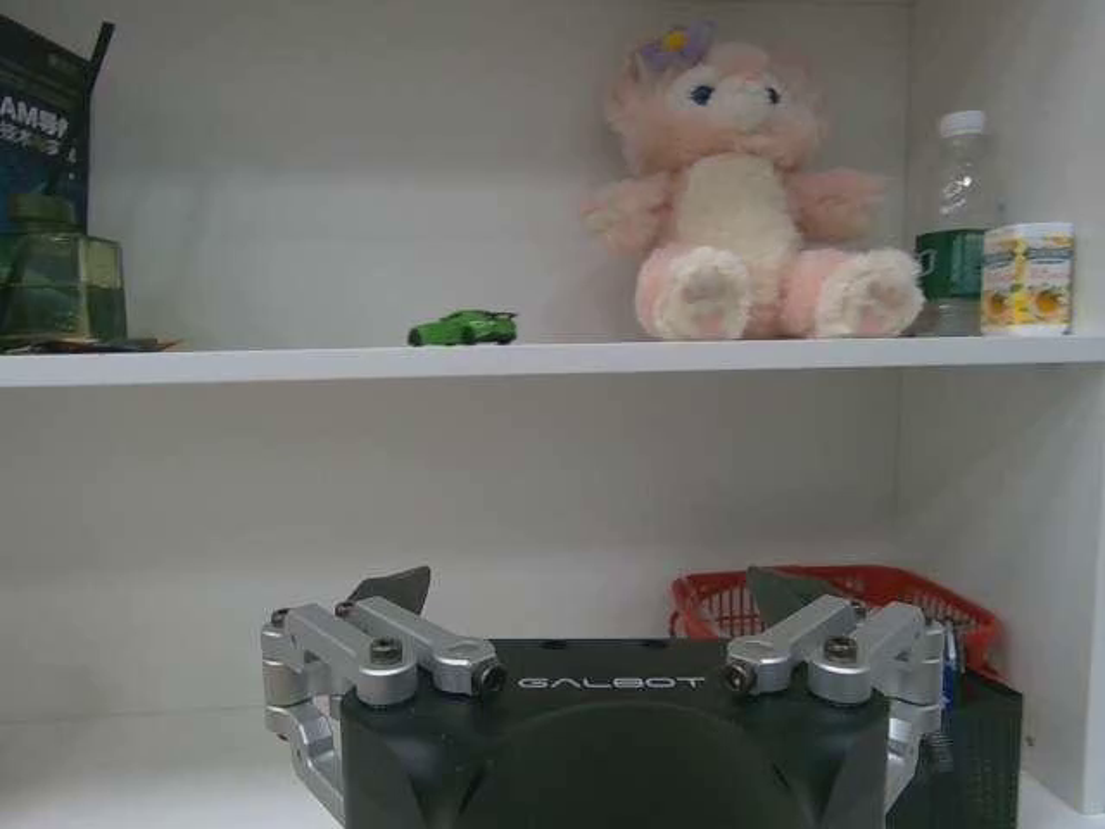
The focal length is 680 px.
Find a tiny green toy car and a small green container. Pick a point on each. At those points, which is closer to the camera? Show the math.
Tiny green toy car: pixel (467, 327), depth ≈ 44.4 cm
Small green container: pixel (59, 275), depth ≈ 49.4 cm
Compare the depths: 44.4 < 49.4
Closer to the camera: tiny green toy car
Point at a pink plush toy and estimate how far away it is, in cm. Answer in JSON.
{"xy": [715, 121], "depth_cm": 53.3}
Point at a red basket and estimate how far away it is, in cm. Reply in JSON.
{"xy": [719, 591], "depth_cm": 69.0}
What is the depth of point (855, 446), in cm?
70.1
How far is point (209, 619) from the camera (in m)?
0.66
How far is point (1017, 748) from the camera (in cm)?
45.4
